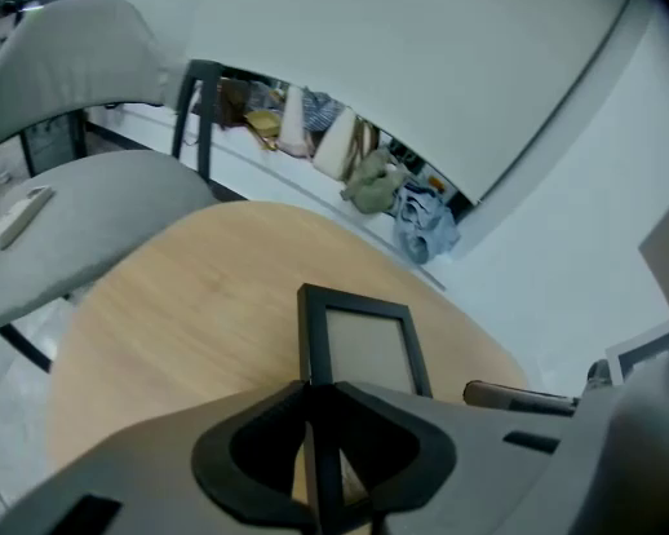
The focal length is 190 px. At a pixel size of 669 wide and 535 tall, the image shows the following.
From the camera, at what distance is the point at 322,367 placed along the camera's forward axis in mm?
109

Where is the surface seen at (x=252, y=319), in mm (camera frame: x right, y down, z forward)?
(-78, 49, 172)

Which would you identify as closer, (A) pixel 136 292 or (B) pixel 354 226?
(A) pixel 136 292

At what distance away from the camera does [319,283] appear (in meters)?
0.245

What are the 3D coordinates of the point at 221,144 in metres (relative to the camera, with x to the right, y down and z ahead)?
(-0.484, -0.560, 0.719)

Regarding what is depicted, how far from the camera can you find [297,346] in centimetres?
17.6

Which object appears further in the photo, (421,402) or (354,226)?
(354,226)

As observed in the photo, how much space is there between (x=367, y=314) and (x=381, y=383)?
0.051 metres

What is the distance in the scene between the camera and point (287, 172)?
741 mm

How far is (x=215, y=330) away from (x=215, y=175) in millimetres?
980

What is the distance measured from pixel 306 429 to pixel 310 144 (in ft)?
2.710

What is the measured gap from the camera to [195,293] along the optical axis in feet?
0.519

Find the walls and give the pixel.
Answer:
[424,52]

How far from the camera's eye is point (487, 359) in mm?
346

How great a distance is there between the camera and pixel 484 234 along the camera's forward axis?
68.8 centimetres

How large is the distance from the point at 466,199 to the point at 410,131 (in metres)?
0.438

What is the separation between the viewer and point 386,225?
0.764 meters

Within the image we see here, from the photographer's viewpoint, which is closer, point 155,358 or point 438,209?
point 155,358
